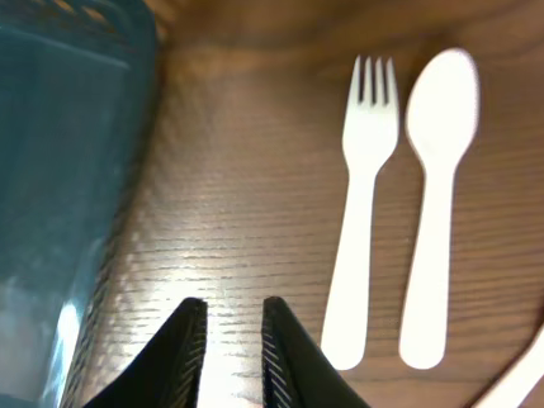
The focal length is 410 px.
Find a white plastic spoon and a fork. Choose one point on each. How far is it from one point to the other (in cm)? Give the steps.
White plastic spoon: at (443, 104), depth: about 19.8 cm
Fork: at (372, 109), depth: about 19.6 cm
Difference in the image plane: about 3.5 cm
Depth difference = 19.8 - 19.6 = 0.2 cm
Straight-line distance = sqrt(difference in the image plane^2 + depth difference^2) = sqrt(3.5^2 + 0.2^2) = 3.5 cm
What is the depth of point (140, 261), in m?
0.219
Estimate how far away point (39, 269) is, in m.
0.222
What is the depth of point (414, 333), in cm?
21.6
